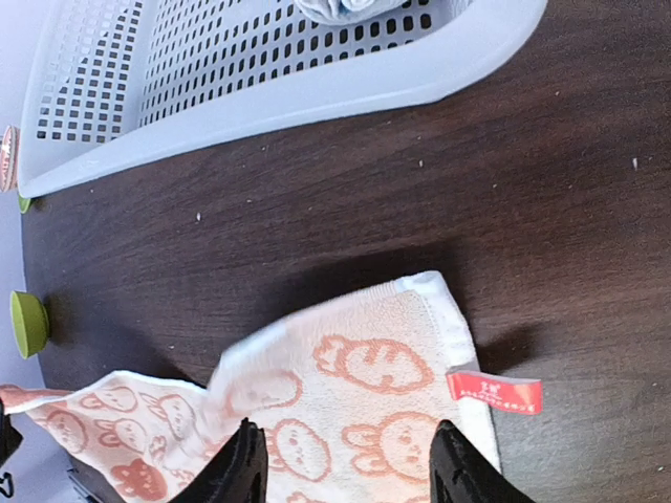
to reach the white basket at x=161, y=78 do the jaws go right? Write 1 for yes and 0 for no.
0
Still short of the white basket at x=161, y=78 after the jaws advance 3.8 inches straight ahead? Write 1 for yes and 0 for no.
1
